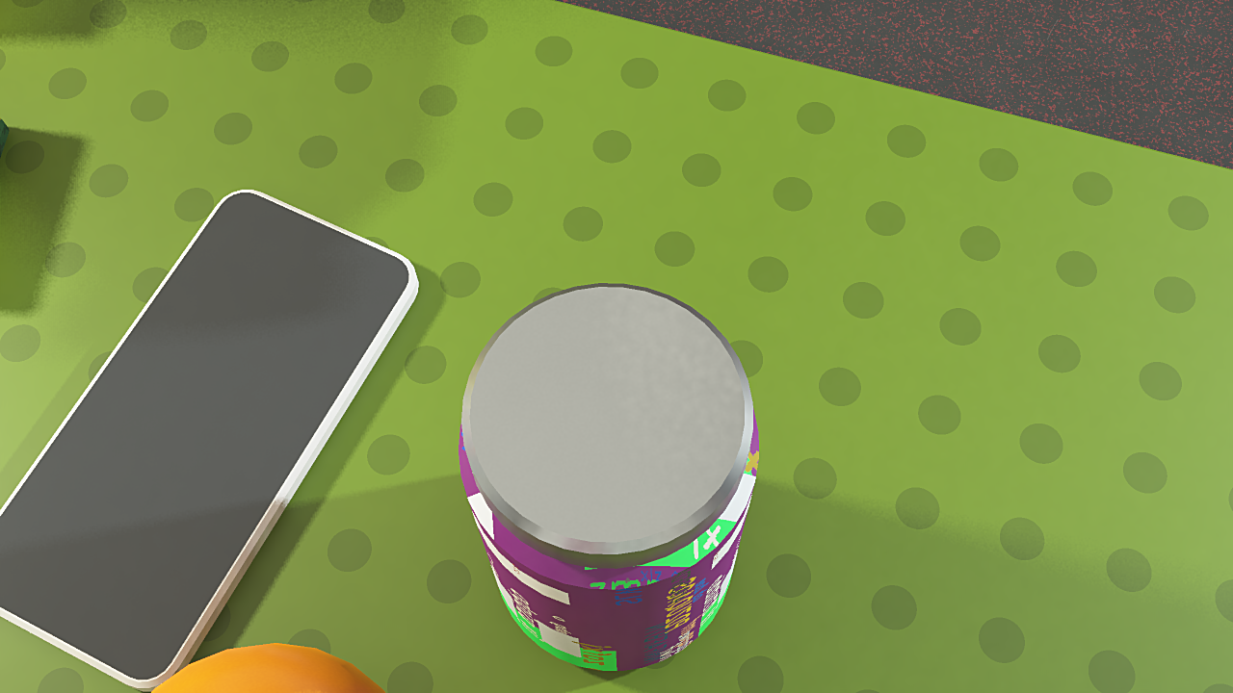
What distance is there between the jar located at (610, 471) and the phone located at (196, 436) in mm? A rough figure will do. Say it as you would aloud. One hundred seventy-two millimetres.
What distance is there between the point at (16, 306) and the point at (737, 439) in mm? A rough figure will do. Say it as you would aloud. Two hundred sixty-two millimetres.
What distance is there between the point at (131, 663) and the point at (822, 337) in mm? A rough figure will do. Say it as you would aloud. Two hundred twenty-four millimetres.
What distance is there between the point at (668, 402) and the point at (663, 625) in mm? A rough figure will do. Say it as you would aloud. Seventy-three millimetres.
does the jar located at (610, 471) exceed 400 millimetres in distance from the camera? No.
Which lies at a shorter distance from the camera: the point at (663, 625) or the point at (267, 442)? The point at (663, 625).
